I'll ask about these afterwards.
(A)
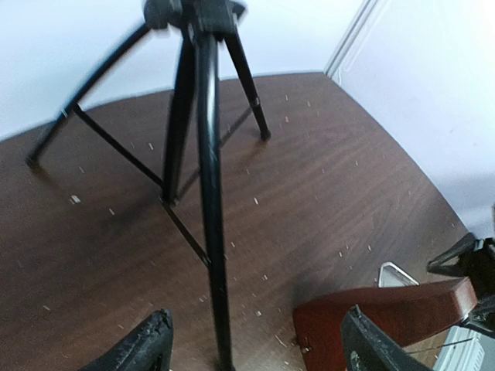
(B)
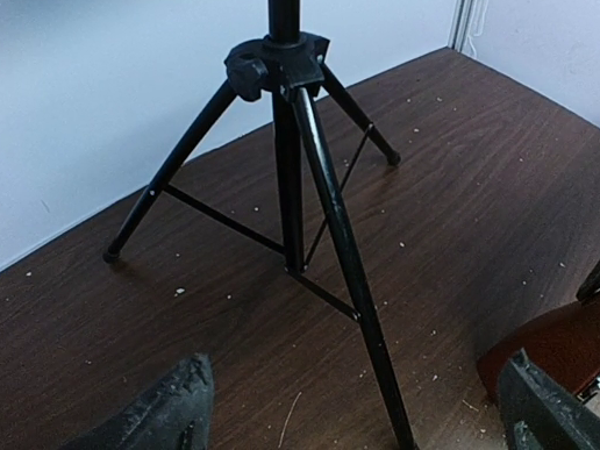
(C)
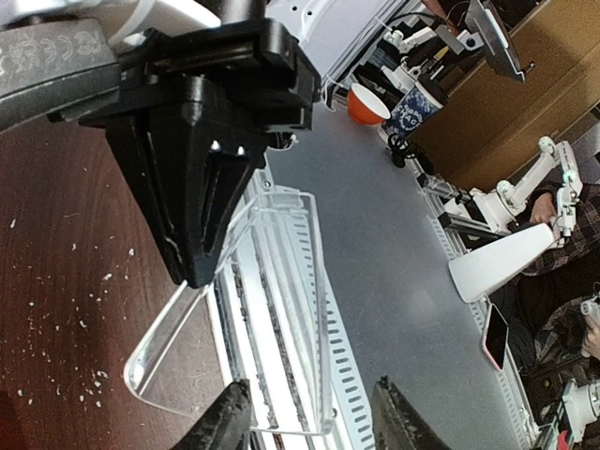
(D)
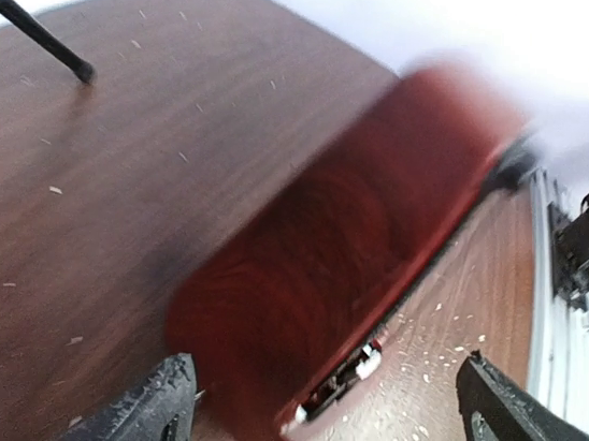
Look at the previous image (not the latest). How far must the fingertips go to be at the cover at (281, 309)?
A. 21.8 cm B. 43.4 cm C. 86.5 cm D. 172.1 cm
A
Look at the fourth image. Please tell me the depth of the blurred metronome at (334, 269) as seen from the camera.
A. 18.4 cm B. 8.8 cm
B
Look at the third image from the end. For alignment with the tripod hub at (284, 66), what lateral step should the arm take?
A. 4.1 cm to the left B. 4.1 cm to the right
A
